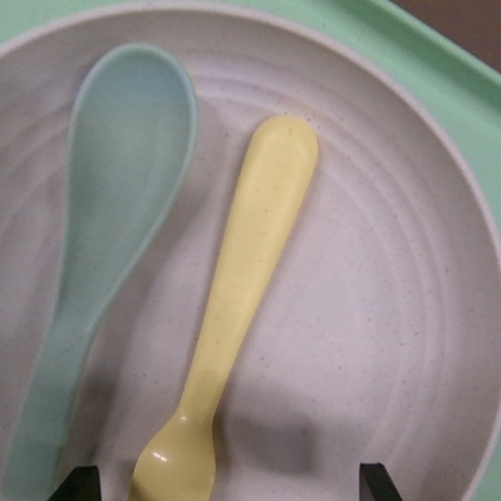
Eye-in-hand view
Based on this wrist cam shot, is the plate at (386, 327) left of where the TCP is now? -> No.
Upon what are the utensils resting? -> A round, light-coloured plate.
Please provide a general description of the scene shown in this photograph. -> A pale grey-green spoon and a yellow utensil lie side by side on a round, light-coloured plate with concentric ridges. The plate rests on a light green surface with a raised edge, and a brown area is visible in the upper right corner. Two dark tips, which appear to belong to the gripper, are visible along the bottom edge.
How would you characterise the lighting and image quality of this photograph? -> The lighting is soft and somewhat dim, and the image is slightly grainy.
